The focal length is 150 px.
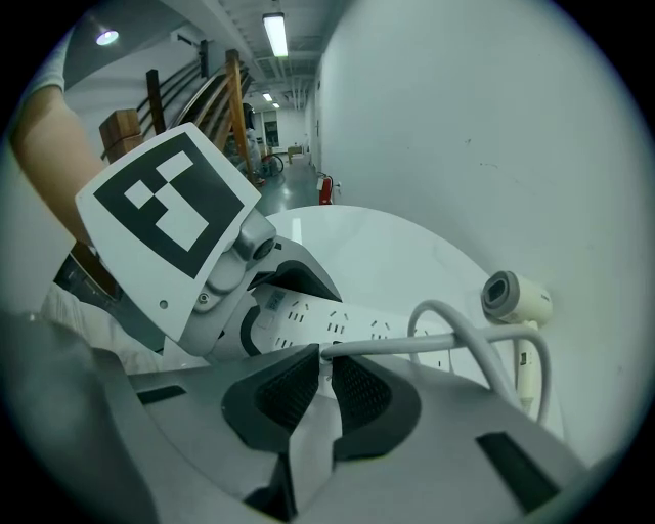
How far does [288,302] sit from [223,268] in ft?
0.314

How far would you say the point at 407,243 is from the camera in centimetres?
28.2

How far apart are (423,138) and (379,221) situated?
0.347 meters

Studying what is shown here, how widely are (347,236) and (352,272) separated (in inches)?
3.56

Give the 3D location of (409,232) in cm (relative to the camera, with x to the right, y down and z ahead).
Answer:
(17.7, -6.9, 30.7)

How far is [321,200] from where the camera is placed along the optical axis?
172.8 centimetres

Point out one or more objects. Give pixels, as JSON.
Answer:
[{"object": "grey cord", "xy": [460, 329]}]

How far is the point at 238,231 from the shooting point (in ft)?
0.235

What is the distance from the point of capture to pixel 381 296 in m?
0.202

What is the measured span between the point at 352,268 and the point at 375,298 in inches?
2.38

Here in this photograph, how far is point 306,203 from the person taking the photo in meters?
2.022

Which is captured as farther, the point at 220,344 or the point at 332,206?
the point at 332,206

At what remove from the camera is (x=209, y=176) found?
56 mm

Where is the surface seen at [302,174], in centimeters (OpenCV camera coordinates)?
(-51.9, -186.2, 288.7)

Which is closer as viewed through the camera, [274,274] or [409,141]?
[274,274]

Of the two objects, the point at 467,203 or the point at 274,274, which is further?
the point at 467,203

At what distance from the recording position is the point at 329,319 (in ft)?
0.494

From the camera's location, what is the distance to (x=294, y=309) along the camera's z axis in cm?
15.7
